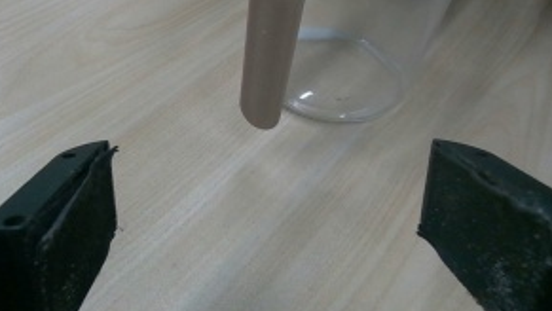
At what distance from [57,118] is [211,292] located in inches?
4.29

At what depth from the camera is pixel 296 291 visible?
5.79 inches

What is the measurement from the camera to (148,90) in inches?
7.79

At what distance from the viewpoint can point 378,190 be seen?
0.577 ft

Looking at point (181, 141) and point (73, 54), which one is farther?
point (73, 54)

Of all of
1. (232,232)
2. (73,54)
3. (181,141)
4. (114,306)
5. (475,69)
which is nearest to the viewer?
(114,306)

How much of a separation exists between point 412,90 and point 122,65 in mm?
150

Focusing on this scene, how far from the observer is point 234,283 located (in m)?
0.146

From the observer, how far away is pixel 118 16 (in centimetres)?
23.2

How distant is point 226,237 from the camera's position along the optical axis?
15.6cm

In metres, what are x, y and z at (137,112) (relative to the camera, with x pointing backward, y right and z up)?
(-0.189, -0.066, 0.020)

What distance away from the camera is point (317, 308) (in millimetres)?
144

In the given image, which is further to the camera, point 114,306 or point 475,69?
point 475,69

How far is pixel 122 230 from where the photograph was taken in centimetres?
15.3

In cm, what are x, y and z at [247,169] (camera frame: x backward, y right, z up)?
(-17.5, -1.2, -0.6)

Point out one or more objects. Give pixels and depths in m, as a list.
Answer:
- matching handle (272, 27): 0.127 m

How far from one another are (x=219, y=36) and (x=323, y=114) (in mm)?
81

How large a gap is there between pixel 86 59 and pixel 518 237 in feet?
0.670
